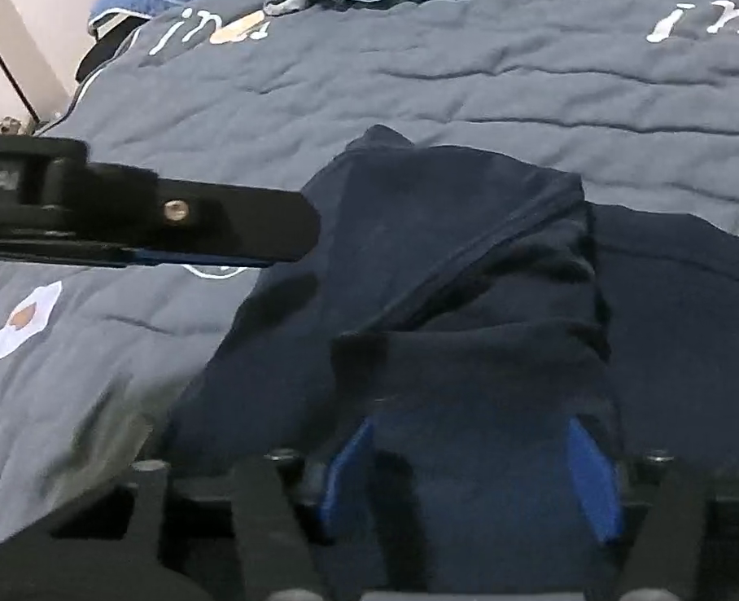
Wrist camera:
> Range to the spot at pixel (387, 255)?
About 198 millimeters
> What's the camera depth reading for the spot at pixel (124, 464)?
About 252 millimeters
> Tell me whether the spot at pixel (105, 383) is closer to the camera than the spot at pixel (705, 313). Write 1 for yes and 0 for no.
0
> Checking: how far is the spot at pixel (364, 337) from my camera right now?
About 174 millimeters
